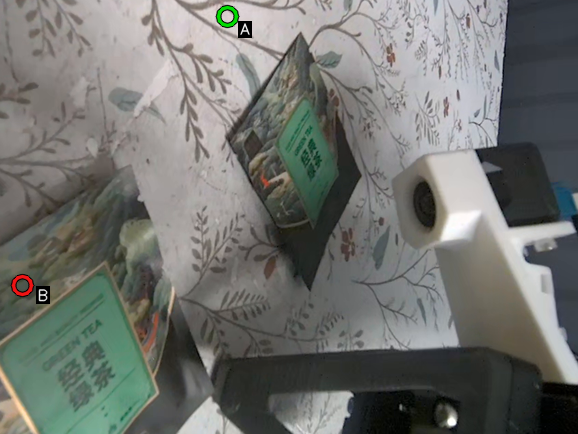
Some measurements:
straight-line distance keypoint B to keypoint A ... 0.124 m
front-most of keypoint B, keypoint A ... Keypoint B
